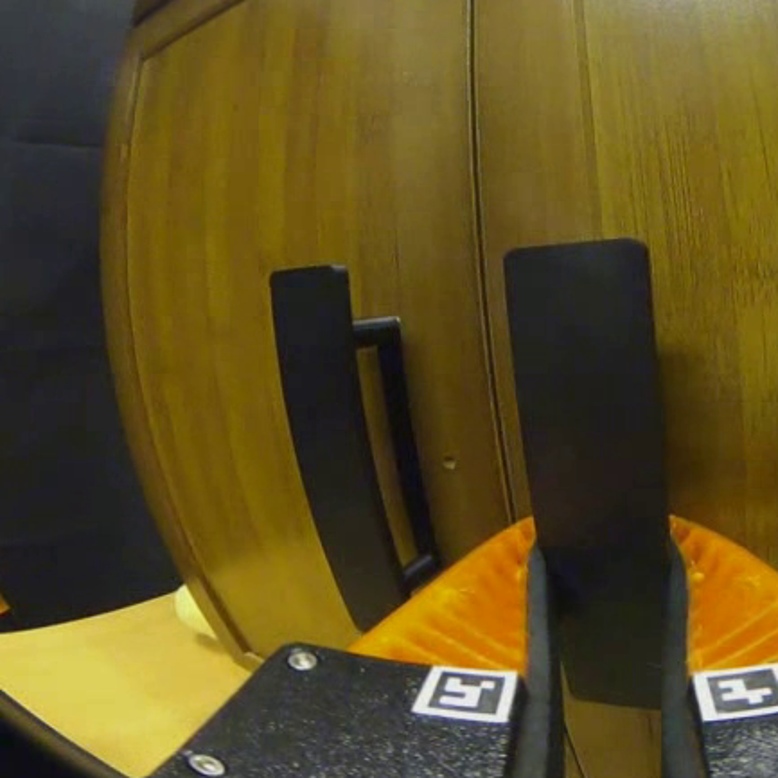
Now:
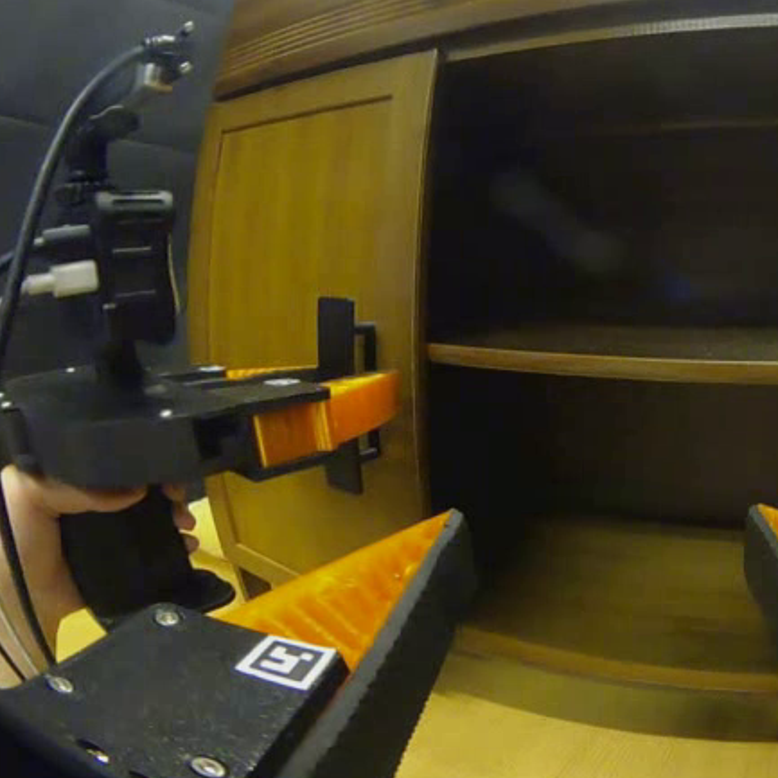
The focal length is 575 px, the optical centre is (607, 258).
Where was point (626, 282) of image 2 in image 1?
hidden
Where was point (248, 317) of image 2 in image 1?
[184, 331]
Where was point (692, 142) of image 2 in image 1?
out of view
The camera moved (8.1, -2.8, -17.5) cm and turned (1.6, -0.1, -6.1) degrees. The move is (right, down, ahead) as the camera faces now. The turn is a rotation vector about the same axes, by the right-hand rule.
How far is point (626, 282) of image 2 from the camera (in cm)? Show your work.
In image 1: hidden, so can't triangulate
Estimated depth ≈ 64.2 cm
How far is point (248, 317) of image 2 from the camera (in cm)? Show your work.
In image 1: (184, 331)
Lens distortion: too large to triangulate
Estimated depth ≈ 39.2 cm
